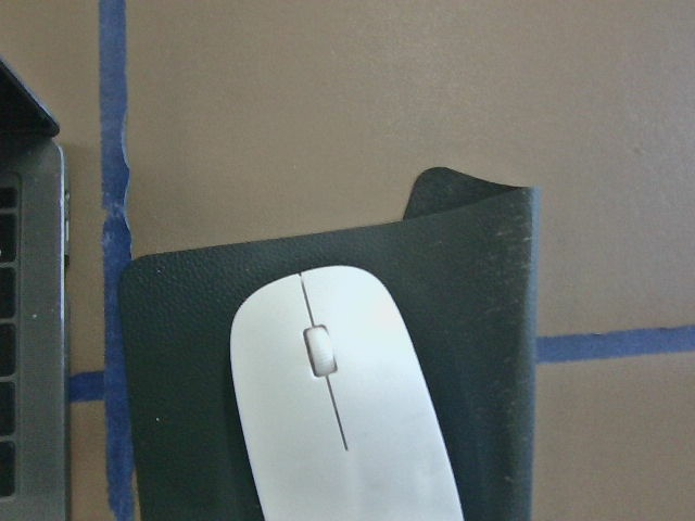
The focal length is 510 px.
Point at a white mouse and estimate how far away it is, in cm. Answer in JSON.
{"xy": [338, 413], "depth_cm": 15.6}
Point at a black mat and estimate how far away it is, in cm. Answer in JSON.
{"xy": [478, 327], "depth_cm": 18.2}
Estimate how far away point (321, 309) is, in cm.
16.3
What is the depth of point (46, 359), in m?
0.16
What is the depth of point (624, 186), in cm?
19.7
